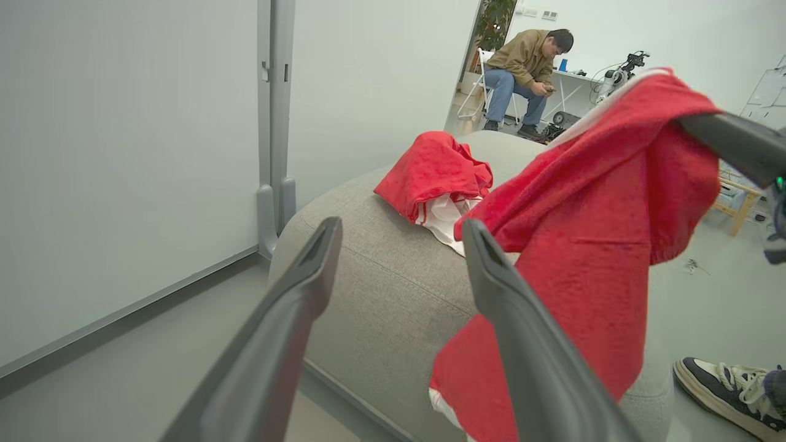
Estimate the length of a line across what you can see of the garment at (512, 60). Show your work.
Physical size ≈ 50.1 cm
Edges: (487, 64), (544, 56)
Apparent size = √((544 − 487)² + (64 − 56)²) = 58 px
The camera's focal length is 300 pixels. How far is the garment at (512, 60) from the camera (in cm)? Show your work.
Depth = focal length × physical size / apparent size = 300 × 50.1 / 58 = 259.1 cm
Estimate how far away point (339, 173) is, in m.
0.93
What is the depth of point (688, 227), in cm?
18.3
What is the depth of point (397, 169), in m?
0.45
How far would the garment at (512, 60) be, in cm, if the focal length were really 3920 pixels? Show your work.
Depth = focal length × physical size / apparent size = 3920 × 50.1 / 58 = 3386.1 cm
